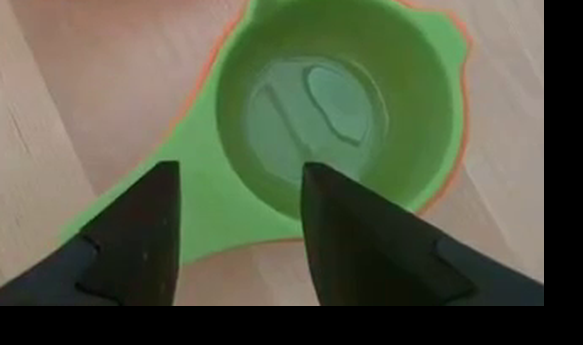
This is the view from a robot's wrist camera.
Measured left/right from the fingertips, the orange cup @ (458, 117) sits 2.8 inches right.
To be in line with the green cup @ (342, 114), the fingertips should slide 1.8 inches right.
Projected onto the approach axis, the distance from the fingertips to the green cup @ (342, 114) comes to 4.1 inches.
